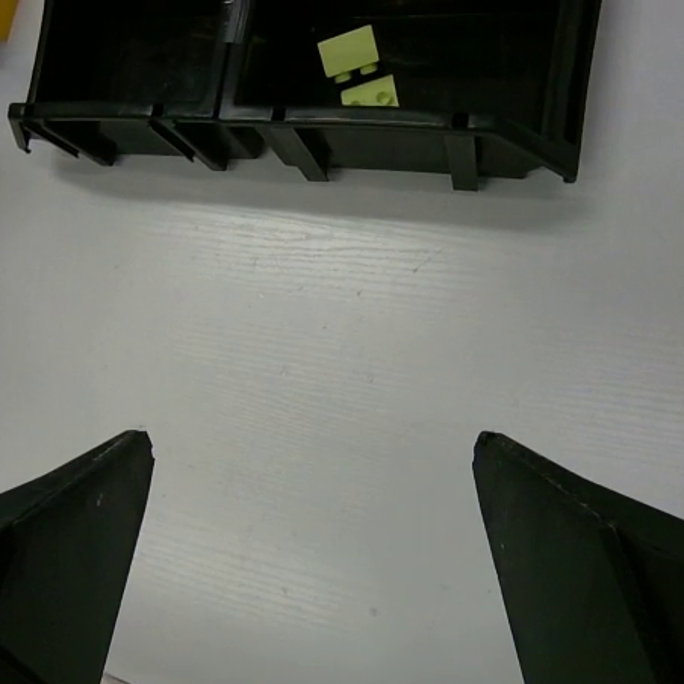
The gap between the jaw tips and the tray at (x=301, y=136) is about 20.9 centimetres.
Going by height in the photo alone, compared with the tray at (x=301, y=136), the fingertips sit lower.
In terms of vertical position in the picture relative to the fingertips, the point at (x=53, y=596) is further down.
